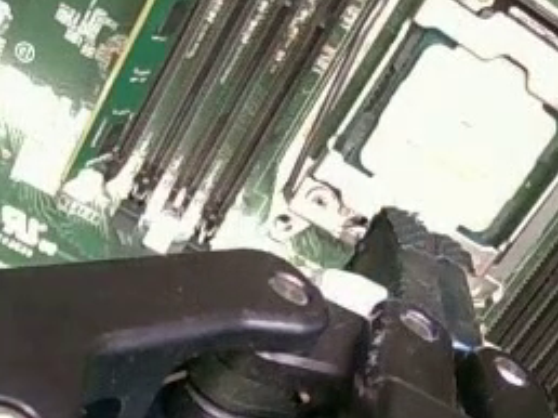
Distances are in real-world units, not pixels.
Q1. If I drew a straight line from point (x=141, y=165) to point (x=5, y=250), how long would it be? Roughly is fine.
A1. I'd say 52 mm.

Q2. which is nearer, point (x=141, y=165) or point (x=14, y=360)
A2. Point (x=14, y=360), it seems.

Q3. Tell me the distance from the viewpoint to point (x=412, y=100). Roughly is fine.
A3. About 230 mm.

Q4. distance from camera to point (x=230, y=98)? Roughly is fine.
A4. Looks like 237 mm.

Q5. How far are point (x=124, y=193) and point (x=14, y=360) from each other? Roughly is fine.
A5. Around 169 mm, point to point.

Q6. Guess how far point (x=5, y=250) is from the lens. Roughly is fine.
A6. I'd estimate 259 mm.

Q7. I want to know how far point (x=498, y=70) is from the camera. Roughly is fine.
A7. 227 mm.

